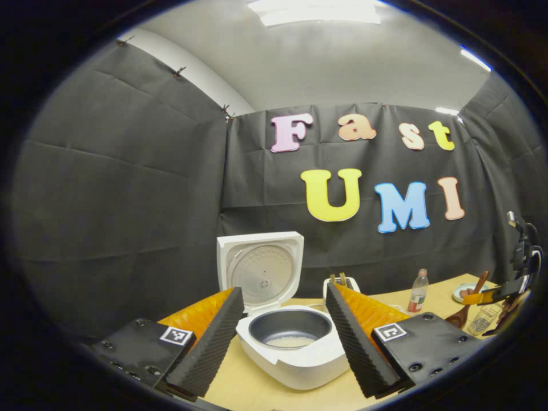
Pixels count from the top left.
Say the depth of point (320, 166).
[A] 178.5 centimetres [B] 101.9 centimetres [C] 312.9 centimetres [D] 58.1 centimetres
B
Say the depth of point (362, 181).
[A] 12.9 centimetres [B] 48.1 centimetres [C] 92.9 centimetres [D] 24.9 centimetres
C
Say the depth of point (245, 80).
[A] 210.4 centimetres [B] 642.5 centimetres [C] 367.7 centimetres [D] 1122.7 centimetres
A
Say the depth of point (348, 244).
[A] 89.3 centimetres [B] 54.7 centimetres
A
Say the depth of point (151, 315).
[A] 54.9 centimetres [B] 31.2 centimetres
A
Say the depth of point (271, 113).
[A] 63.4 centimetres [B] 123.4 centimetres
B
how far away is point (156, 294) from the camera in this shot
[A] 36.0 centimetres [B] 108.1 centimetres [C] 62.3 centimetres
C
